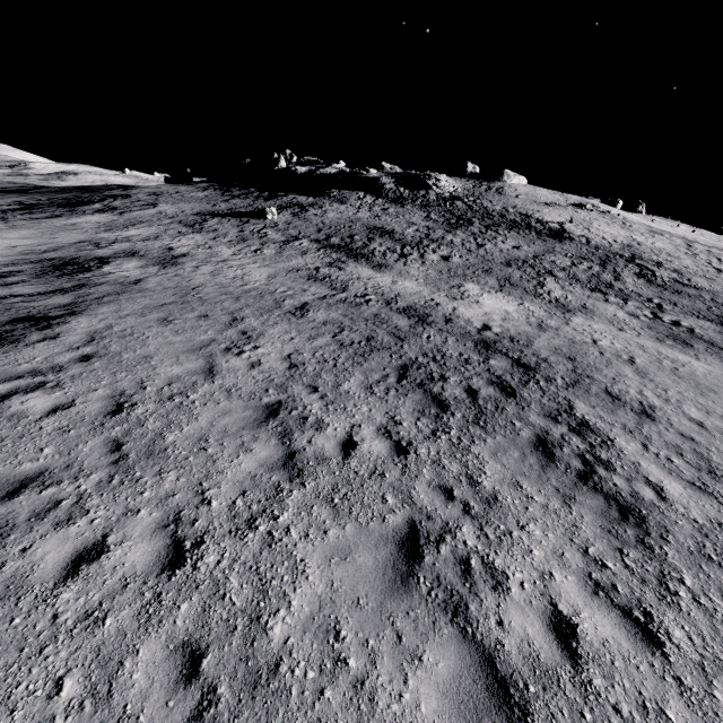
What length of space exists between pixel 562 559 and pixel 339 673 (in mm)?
3472

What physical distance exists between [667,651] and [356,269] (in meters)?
20.7

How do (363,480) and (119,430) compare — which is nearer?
(363,480)

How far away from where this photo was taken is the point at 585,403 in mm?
9570

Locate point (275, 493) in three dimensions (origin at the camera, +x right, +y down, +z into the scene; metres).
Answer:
(-1.37, 2.09, 5.74)

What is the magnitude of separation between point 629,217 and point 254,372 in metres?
62.4

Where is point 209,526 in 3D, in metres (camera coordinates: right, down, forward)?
(-2.12, 2.31, 5.04)

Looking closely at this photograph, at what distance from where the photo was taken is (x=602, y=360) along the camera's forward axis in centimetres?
1240

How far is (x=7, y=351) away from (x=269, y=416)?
7.15 metres

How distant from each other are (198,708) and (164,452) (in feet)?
13.0

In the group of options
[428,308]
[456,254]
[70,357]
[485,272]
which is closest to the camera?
[70,357]

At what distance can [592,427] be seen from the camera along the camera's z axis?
28.0 ft

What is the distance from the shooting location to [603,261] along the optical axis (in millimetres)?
27875

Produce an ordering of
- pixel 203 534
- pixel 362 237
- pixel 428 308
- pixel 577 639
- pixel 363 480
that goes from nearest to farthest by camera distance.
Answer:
1. pixel 577 639
2. pixel 203 534
3. pixel 363 480
4. pixel 428 308
5. pixel 362 237

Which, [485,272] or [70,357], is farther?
[485,272]

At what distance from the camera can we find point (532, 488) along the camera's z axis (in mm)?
6520

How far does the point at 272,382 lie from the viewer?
9039 mm

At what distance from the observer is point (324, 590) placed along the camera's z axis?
173 inches

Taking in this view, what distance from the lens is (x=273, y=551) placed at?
4.79 m

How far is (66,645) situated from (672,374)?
15.8 meters

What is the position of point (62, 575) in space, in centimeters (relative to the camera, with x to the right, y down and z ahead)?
(-350, 251, 423)

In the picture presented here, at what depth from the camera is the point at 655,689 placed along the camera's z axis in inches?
150

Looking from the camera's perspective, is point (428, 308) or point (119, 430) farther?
point (428, 308)
